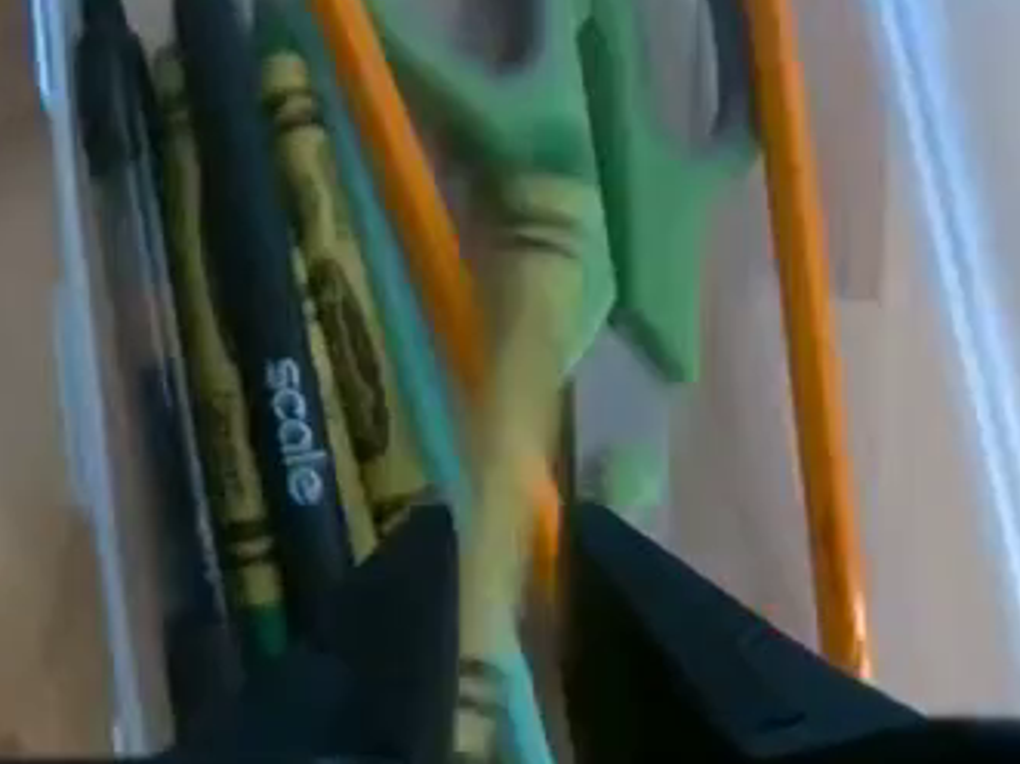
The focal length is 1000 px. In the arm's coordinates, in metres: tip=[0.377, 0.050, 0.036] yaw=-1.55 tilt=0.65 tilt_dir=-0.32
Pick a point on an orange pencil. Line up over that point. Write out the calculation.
Orange pencil: at (805, 340)
Going straight down, the gripper lands at: (402, 572)
Error right in the image ≈ 0.063 m
Error up in the image ≈ 0.037 m
Image right, in the arm's axes = (cos(yaw), sin(yaw)) = (cos(-1.55), sin(-1.55)) = (0.021, -1.000)
Image up, in the arm's axes = (-sin(yaw), cos(yaw)) = (1.000, 0.021)
Move = error right * image right + error up * image up = 0.063 * (0.021, -1.000) + 0.037 * (1.000, 0.021) = (0.038, -0.062) m
Target = tip + move = (0.377, 0.050) + (0.038, -0.062) = (0.415, -0.012) m
Length of the move = sqrt(0.038^2 + (-0.062)^2) = 0.073 m
Lined up before moving (within 0.02 m)? 0.073 >= 0.02, so no
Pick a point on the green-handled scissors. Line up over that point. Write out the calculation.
Green-handled scissors: at (559, 121)
Going straight down, the gripper lands at: (402, 572)
Error right in the image ≈ 0.021 m
Error up in the image ≈ 0.069 m
Image right, in the arm's axes = (cos(yaw), sin(yaw)) = (cos(-1.55), sin(-1.55)) = (0.021, -1.000)
Image up, in the arm's axes = (-sin(yaw), cos(yaw)) = (1.000, 0.021)
Move = error right * image right + error up * image up = 0.021 * (0.021, -1.000) + 0.069 * (1.000, 0.021) = (0.069, -0.020) m
Target = tip + move = (0.377, 0.050) + (0.069, -0.020) = (0.446, 0.030) m
Length of the move = sqrt(0.069^2 + (-0.020)^2) = 0.072 m
Lined up before moving (within 0.02 m)? 0.072 >= 0.02, so no
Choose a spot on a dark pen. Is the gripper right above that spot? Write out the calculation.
Dark pen: at (251, 244)
Going straight down, the gripper lands at: (402, 572)
Error right in the image ≈ -0.026 m
Error up in the image ≈ 0.044 m
Image right, in the arm's axes = (cos(yaw), sin(yaw)) = (cos(-1.55), sin(-1.55)) = (0.021, -1.000)
Image up, in the arm's axes = (-sin(yaw), cos(yaw)) = (1.000, 0.021)
Move = error right * image right + error up * image up = -0.026 * (0.021, -1.000) + 0.044 * (1.000, 0.021) = (0.043, 0.027) m
Target = tip + move = (0.377, 0.050) + (0.043, 0.027) = (0.420, 0.077) m
Length of the move = sqrt(0.043^2 + 0.027^2) = 0.051 m
Lined up (within 0.02 m)? 0.051 >= 0.02, so no
